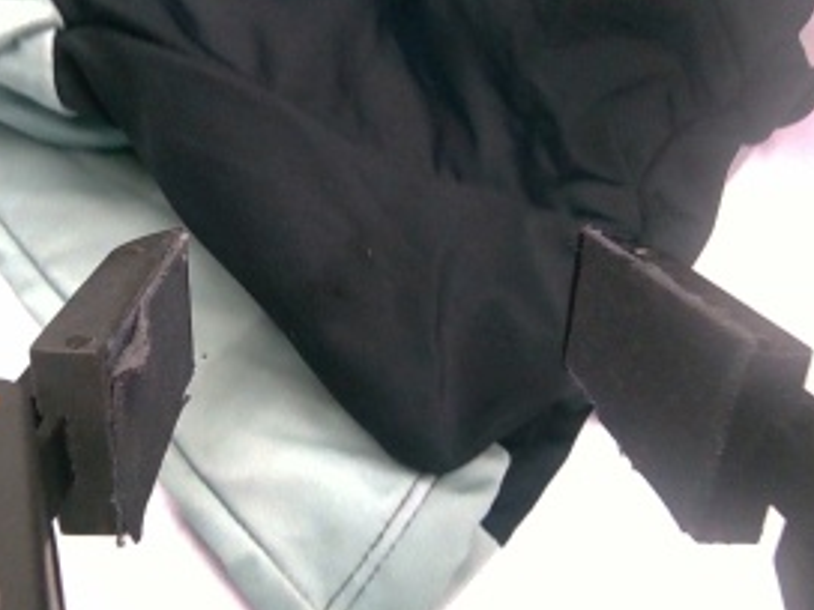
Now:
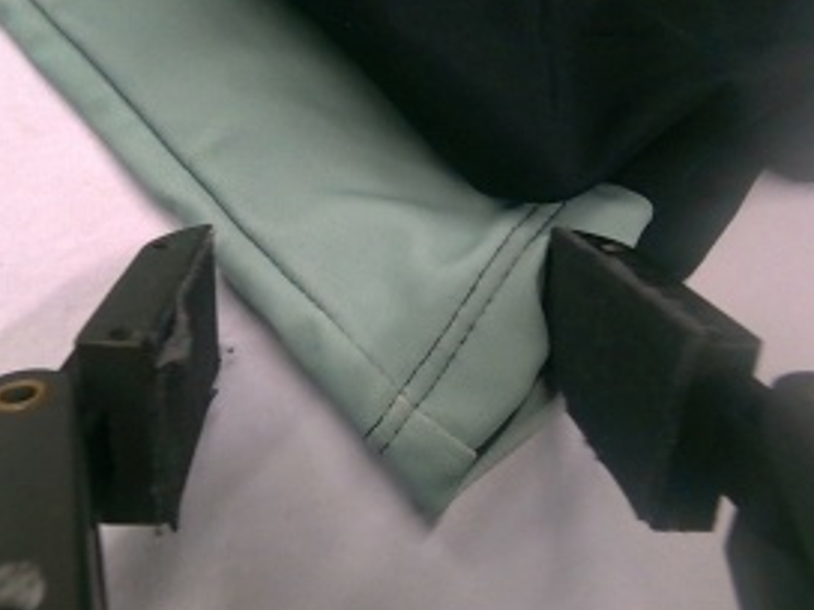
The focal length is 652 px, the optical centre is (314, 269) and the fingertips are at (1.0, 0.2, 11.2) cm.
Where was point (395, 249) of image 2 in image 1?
[323, 494]
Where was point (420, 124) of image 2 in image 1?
[343, 401]
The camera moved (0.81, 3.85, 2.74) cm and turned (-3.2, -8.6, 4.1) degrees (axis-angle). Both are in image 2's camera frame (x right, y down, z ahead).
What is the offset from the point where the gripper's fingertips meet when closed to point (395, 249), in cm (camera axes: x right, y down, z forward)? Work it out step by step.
Same point in image 1: (323, 494)
Lens distortion: small
Corrected for the turn = (323, 494) rotated by (3.2, 8.6, -4.1) degrees = (436, 452)
Disparity in y = 452 - 249 = 203 px
Pixels from centre = 452 - 269 = 183 px
Depth = (focal length * move down - pixels from centre * move ahead) / disparity = (652 * 3.85 - 183 * 2.74) / 203 = (2510.2 - 501.42) / 203 = 2008.78 / 203 = 9.9 cm
Right of the camera = (x - centre x) * depth / focal length = (395 - 314) * 9.9 / 652 = 1.2 cm
Down from the camera = (y - centre y) * depth / focal length = (249 - 269) * 9.9 / 652 = -0.3 cm
From the fingertips = (right, down, depth) - fingertips = (1.2, -0.3, 9.9) - (1.0, 0.2, 11.2) = (0.2, -0.5, -1.3) cm
Is that point where the fingertips would close? yes
